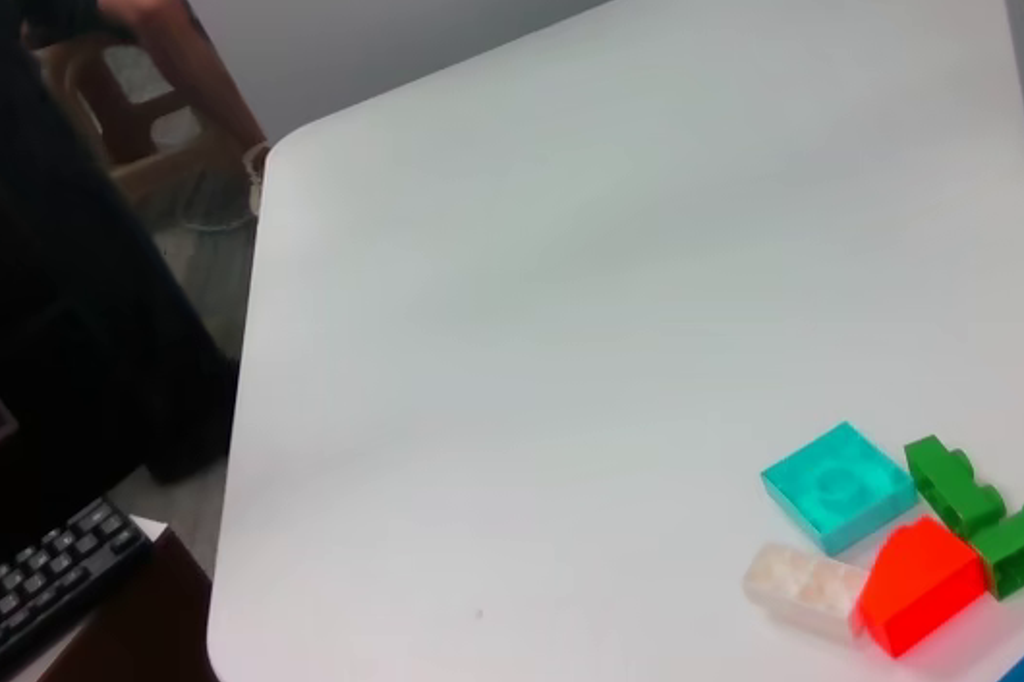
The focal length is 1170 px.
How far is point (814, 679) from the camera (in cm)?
30.4
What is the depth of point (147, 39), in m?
2.112
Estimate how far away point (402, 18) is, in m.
0.777
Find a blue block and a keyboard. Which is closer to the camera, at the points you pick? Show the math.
Blue block: at (837, 485), depth: about 33.6 cm
Keyboard: at (0, 621), depth: about 71.8 cm
Comparison: 33.6 < 71.8
Answer: blue block
